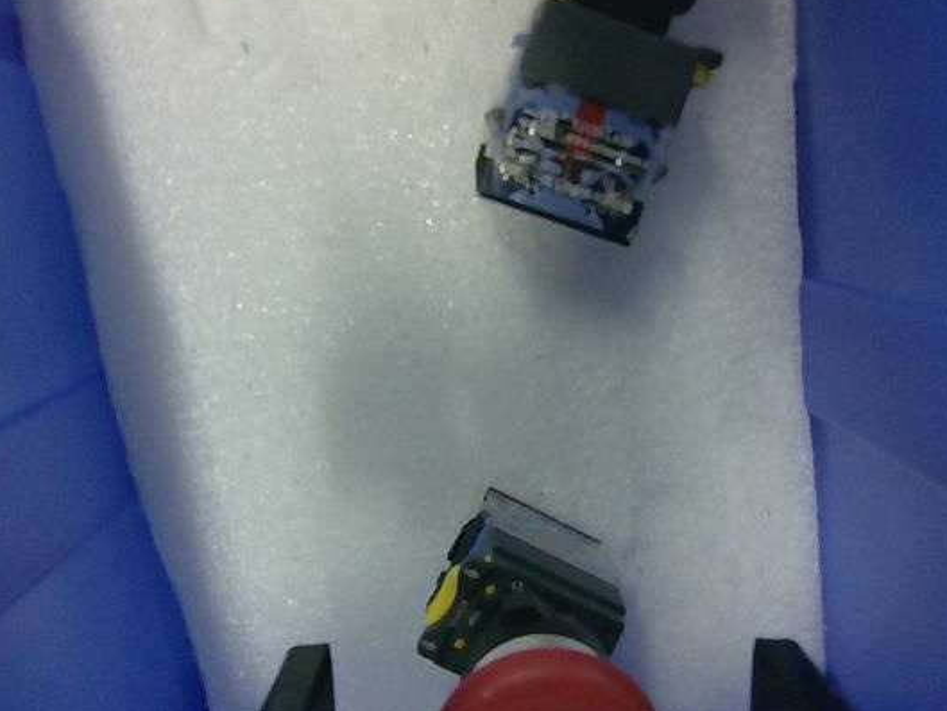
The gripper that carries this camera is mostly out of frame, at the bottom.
fingertips → the blue plastic bin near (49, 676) (cm) ... 9.7
